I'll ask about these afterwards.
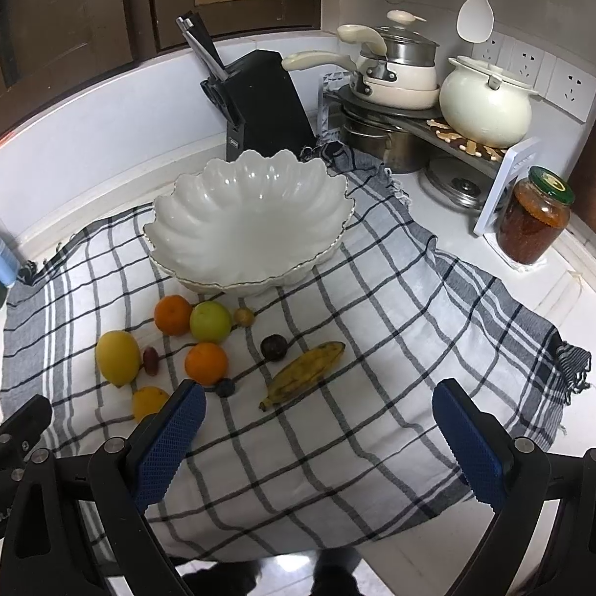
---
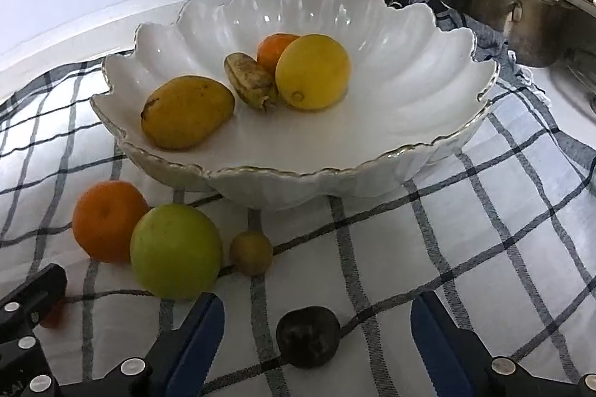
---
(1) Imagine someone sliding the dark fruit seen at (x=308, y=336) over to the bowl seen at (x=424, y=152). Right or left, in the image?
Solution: right
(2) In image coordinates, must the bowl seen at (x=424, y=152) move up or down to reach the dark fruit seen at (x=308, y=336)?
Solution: down
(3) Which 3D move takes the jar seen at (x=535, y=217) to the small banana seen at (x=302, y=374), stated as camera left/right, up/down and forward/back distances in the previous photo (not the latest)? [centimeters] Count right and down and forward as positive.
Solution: [-32.8, 19.0, -5.2]
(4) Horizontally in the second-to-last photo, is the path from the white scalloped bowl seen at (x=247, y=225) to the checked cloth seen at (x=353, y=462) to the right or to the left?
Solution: right
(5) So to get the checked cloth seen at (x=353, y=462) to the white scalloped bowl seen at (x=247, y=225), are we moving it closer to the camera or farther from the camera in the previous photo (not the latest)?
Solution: farther
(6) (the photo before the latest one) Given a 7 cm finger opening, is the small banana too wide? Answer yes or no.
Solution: No.
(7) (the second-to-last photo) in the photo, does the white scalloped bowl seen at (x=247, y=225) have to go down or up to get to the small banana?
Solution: down
